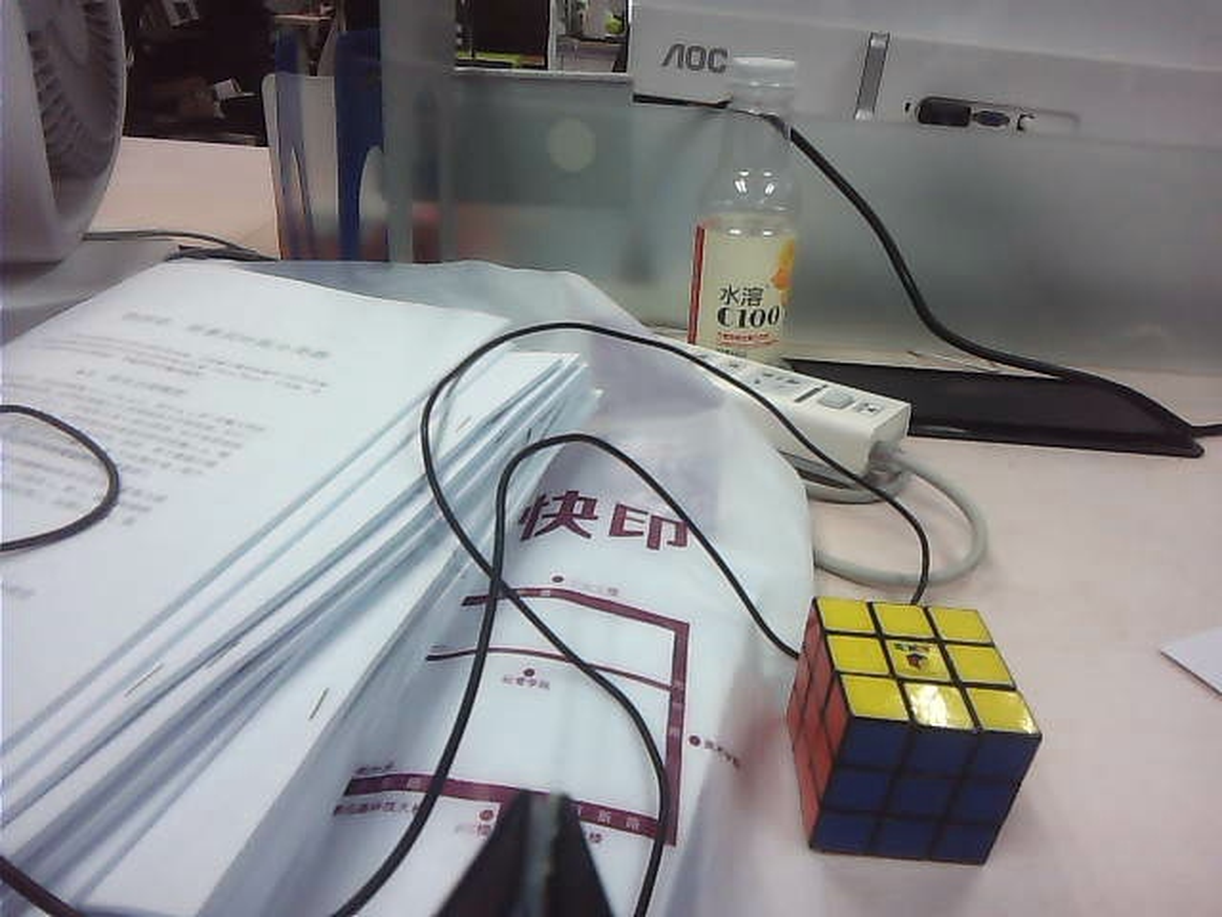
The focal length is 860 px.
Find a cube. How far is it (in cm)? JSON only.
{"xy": [911, 730], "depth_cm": 24.9}
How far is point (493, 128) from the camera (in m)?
0.616
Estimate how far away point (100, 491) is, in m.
0.286
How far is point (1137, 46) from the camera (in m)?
0.703
